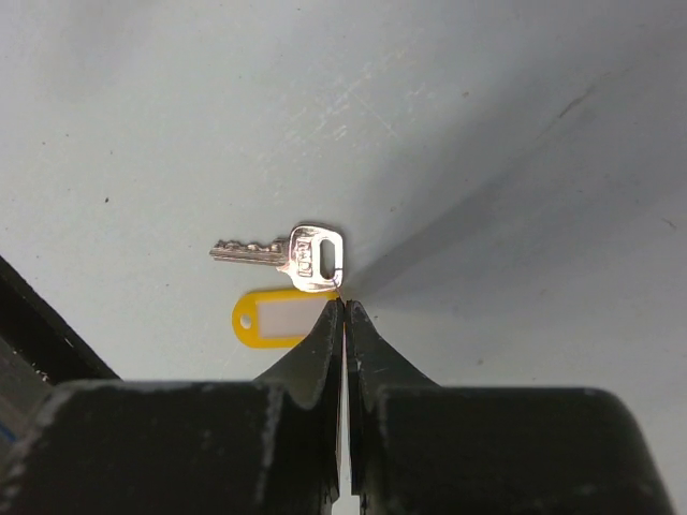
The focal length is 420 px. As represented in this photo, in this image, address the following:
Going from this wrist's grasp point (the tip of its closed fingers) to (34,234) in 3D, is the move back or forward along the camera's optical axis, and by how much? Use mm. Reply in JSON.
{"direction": "forward", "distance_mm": 34}

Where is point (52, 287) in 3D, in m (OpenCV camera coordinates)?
(-0.138, 0.012, 0.194)

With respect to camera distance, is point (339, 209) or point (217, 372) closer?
point (339, 209)

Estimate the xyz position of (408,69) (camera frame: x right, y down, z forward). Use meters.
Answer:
(0.018, -0.057, 0.124)

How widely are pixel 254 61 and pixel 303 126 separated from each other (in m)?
0.03

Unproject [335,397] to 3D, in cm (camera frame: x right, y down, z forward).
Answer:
(-0.2, 2.2, 6.8)

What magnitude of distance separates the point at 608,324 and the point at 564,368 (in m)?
0.02

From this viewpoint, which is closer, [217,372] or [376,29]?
[376,29]

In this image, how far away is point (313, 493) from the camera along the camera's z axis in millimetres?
62

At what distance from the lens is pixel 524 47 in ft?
0.38

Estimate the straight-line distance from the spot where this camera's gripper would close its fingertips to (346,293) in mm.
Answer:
10

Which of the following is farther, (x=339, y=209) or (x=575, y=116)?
(x=339, y=209)

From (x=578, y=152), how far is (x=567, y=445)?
114 mm

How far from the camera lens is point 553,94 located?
4.64 inches

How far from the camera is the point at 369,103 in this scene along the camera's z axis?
13.0 centimetres

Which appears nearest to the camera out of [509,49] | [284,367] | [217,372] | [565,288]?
[284,367]

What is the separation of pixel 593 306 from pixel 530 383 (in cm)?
3.8

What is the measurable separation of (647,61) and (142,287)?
19.4 centimetres

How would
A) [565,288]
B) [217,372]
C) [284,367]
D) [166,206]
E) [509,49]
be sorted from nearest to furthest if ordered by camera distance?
1. [284,367]
2. [509,49]
3. [565,288]
4. [166,206]
5. [217,372]

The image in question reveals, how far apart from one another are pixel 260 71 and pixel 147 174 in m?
0.06

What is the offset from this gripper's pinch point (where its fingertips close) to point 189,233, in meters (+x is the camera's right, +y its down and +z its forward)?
(-0.061, -0.027, 0.014)

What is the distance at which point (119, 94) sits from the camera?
147 mm

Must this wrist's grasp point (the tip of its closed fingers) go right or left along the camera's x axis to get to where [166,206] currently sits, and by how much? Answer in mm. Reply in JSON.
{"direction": "left", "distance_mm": 69}

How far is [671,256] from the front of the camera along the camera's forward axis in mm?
127

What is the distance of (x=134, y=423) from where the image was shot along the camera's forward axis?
3.2 centimetres

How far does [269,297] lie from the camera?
167mm

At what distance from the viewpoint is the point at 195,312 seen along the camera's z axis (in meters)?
0.18
